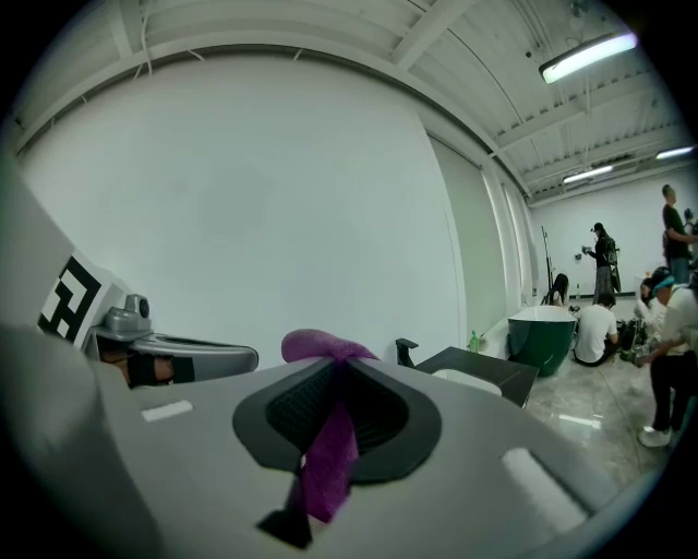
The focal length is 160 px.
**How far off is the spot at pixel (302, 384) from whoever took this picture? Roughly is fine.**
3 inches

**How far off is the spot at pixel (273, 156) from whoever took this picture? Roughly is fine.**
21 inches

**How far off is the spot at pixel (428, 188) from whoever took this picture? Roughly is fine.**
35 inches

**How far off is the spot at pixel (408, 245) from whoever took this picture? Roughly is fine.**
30 inches

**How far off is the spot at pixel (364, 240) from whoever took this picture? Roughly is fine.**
26 inches

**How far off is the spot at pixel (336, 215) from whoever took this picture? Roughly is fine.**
25 inches

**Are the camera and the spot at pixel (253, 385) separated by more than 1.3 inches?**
yep

